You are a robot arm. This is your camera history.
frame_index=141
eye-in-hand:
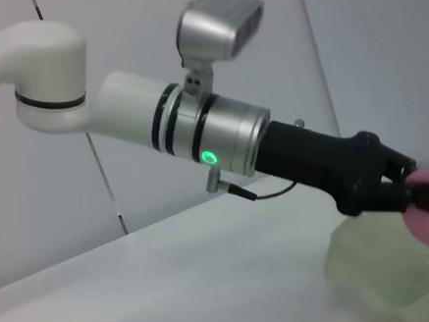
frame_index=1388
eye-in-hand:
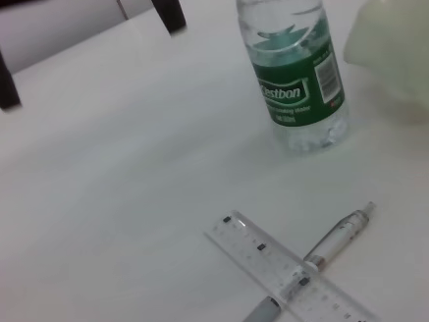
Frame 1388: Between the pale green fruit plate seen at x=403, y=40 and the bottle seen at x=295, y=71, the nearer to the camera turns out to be the bottle.
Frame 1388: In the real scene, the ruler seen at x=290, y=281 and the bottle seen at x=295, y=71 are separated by 144 millimetres, point to point.
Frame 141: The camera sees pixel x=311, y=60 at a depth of 919 millimetres.
